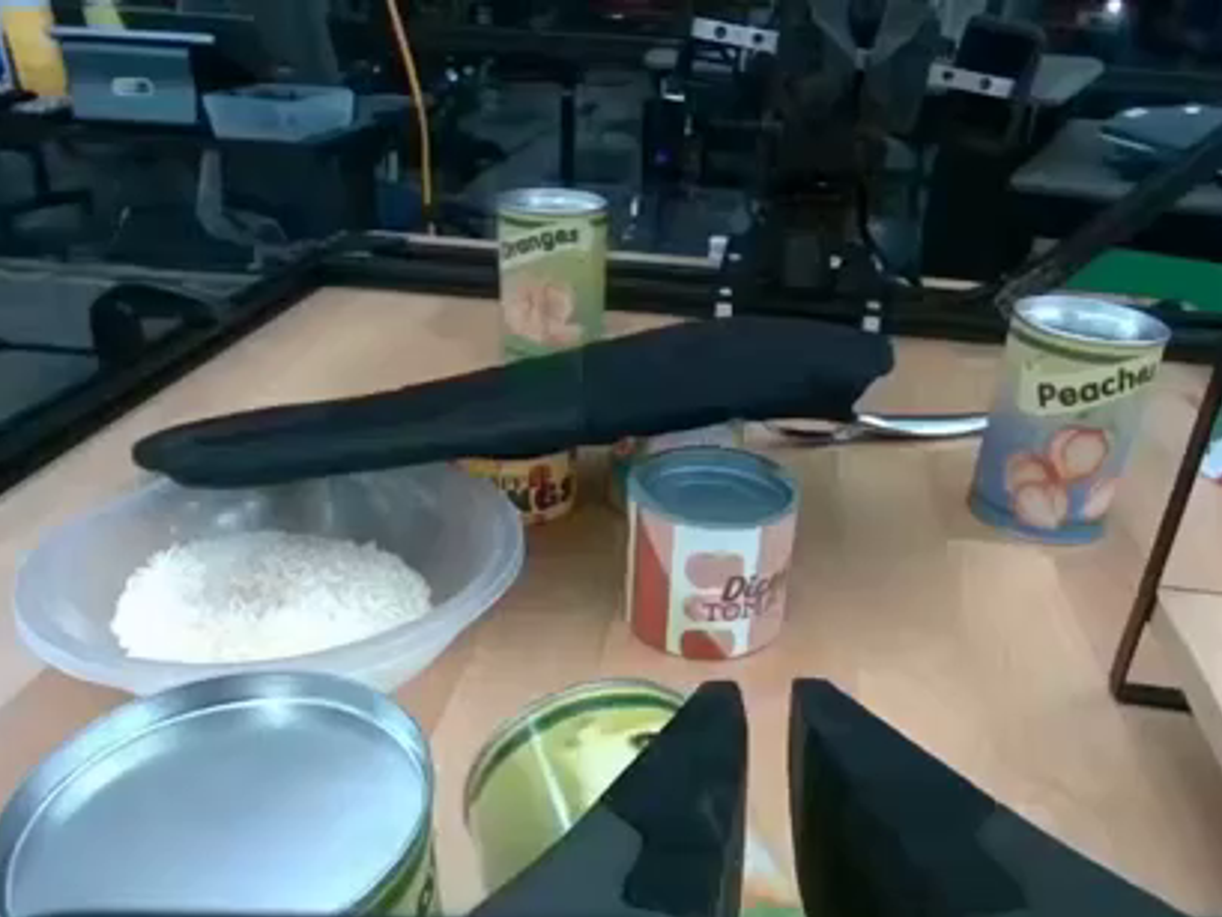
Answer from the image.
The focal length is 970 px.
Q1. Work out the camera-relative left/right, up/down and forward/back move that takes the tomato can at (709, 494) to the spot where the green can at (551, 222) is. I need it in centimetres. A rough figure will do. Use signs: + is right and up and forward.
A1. -7, +14, +13

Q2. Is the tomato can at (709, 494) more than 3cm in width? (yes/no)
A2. yes

